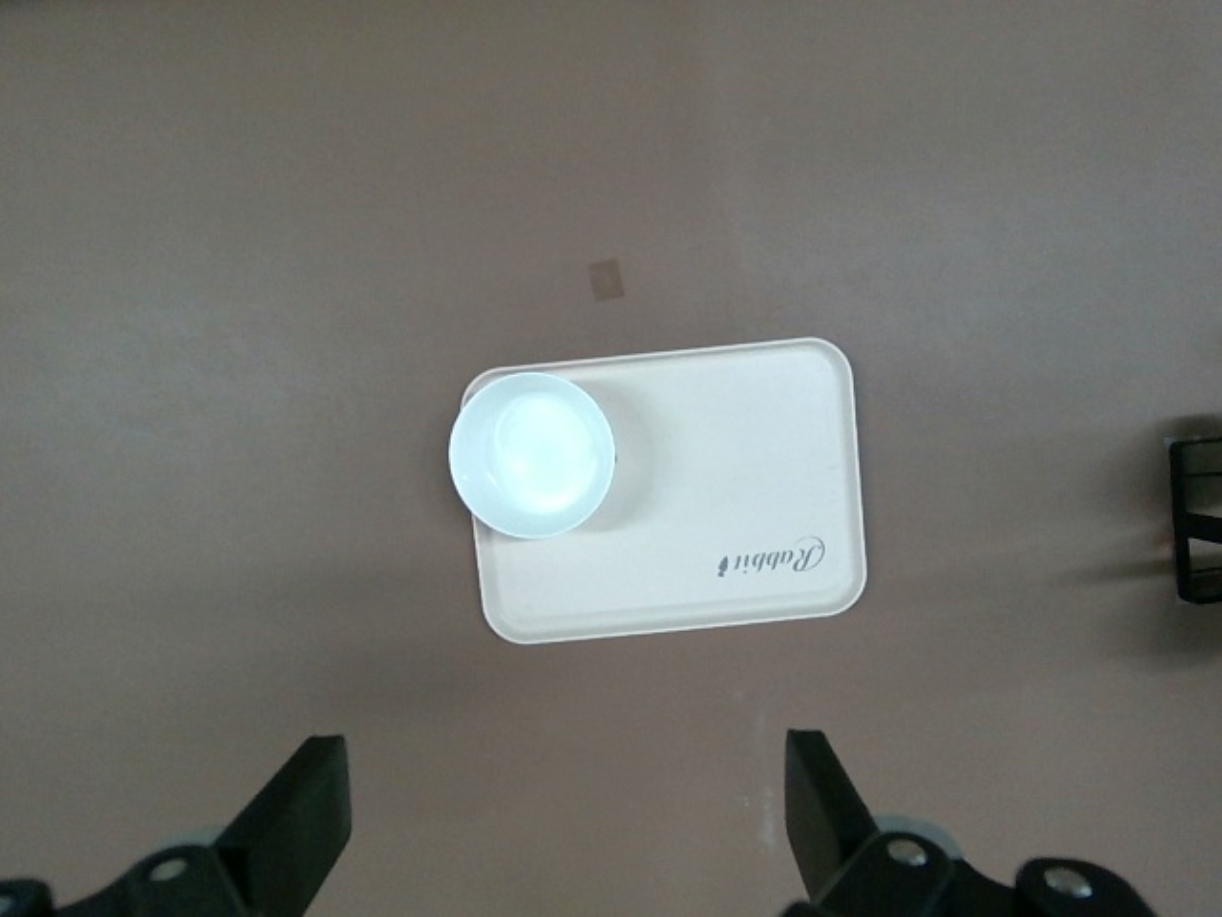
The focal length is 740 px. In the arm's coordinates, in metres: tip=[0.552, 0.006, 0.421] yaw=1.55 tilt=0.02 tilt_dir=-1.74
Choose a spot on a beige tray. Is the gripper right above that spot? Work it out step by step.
Beige tray: pixel (747, 495)
Going straight down, the gripper lands at: (615, 499)
Offset right in the image ≈ 0.104 m
Offset up in the image ≈ 0.001 m
Image right, in the arm's axes = (cos(yaw), sin(yaw)) = (cos(1.55), sin(1.55)) = (0.021, 1.000)
Image up, in the arm's axes = (-sin(yaw), cos(yaw)) = (-1.000, 0.021)
Move = offset right × image right + offset up × image up = 0.104 × (0.021, 1.000) + 0.001 × (-1.000, 0.021) = (0.001, 0.104) m
Goal = tip + move = (0.552, 0.006) + (0.001, 0.104) = (0.553, 0.110) m
Length of the move = √(0.001² + 0.104²) = 0.104 m
Lined up (within 0.02 m)? 0.104 ≥ 0.02, so no
